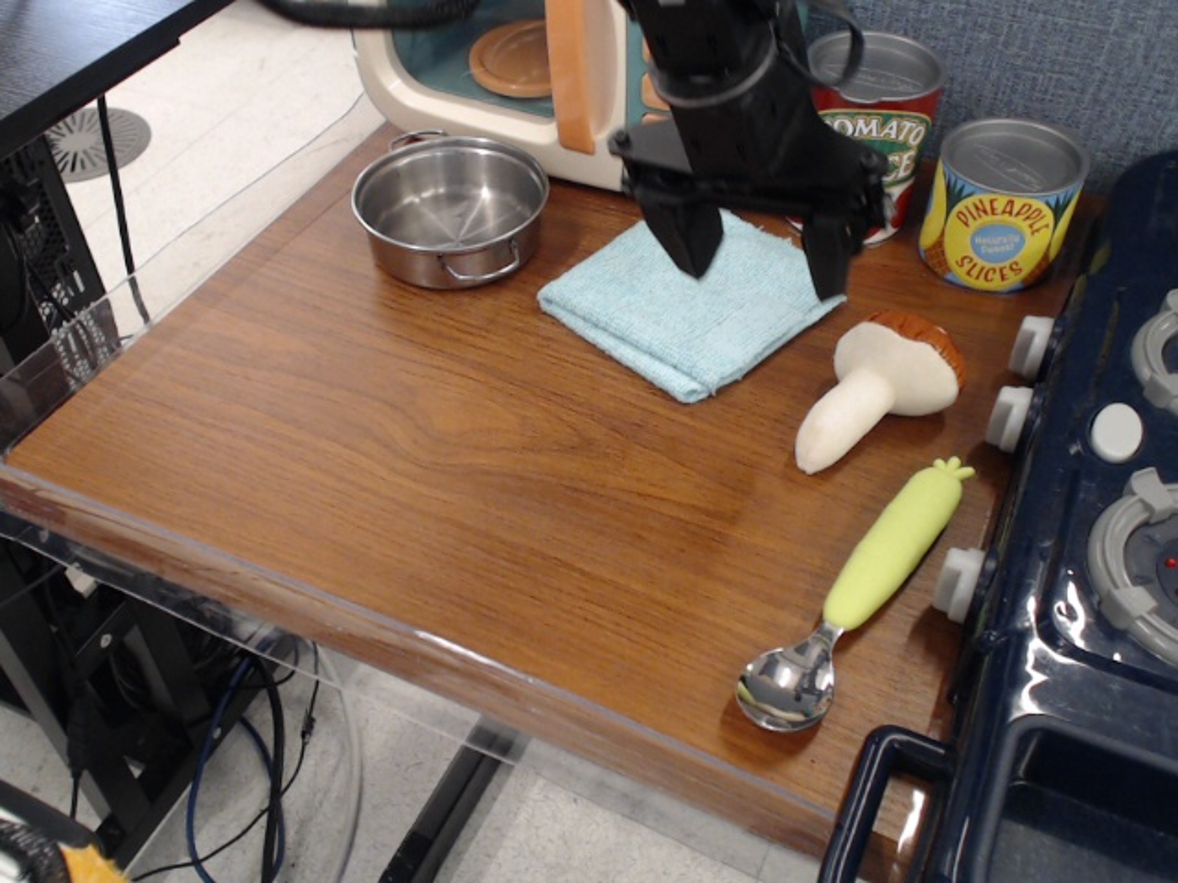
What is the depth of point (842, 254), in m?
0.386
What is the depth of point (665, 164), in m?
0.393
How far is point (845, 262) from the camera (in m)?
0.391
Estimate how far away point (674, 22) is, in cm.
32.5
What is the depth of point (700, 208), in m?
0.429
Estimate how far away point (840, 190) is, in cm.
37.6
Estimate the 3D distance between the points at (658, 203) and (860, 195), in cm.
7.2
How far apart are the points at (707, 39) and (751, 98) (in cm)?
2.9
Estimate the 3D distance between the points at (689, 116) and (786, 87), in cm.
3.7
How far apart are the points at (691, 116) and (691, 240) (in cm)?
7.5
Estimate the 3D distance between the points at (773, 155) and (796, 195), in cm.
2.1
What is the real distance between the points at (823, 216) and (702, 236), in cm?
6.9
